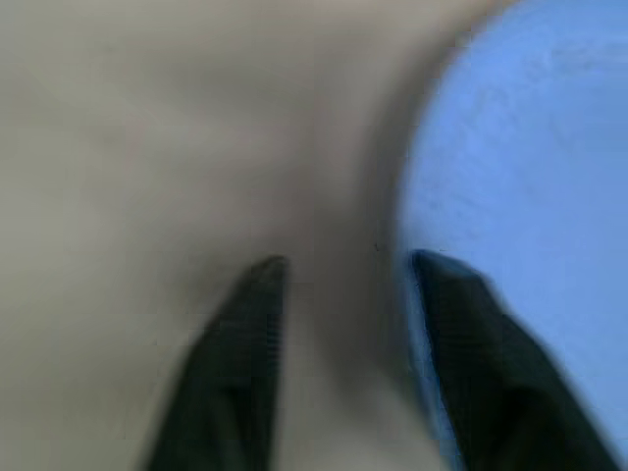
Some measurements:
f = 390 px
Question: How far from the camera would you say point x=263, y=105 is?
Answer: Point x=263, y=105 sits about 0.12 m away.

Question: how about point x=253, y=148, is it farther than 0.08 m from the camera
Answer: yes

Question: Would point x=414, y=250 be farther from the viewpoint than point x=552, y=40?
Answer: no

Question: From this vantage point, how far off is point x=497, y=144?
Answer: Maybe 0.13 m.

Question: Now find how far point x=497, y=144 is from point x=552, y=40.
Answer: That's roughly 0.05 m.

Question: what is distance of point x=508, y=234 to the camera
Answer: It's about 0.12 m away.

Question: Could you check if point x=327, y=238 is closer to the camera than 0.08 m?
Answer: no

